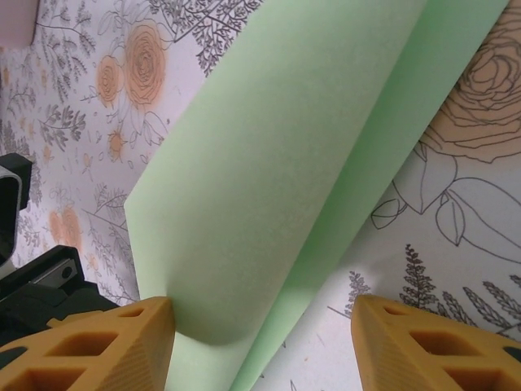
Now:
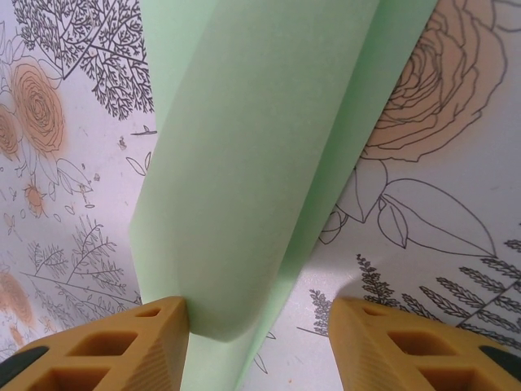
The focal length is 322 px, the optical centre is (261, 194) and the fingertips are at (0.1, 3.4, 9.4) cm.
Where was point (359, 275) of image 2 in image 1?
[403, 265]
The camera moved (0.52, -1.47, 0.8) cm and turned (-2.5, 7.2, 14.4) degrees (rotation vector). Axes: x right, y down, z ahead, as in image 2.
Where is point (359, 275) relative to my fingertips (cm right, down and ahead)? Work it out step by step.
Same point in image 1: (403, 265)
Lens distortion: small
Corrected for the turn = (403, 265) rotated by (2.5, -7.2, -14.4) degrees = (367, 217)
Parallax in y = 217 - 275 = -58 px
Pixels from centre = 217 - 194 = 23 px
Depth = (focal length × move down - pixels from centre × move ahead) / parallax = (322 × (-1.47) - 23 × 0.8) / (-58) = (-473.34 - 18.4) / (-58) = -491.74 / (-58) = 8.5 cm
Right of the camera = (x - centre x) × depth / focal length = (359 - 261) × 8.5 / 322 = 2.6 cm
Down from the camera = (y - centre y) × depth / focal length = (275 - 194) × 8.5 / 322 = 2.1 cm
From the fingertips = (right, down, depth) - fingertips = (2.6, 2.1, 8.5) - (0.1, 3.4, 9.4) = (2.5, -1.3, -0.9) cm
If I closed now, would that point be between the fingertips? maybe
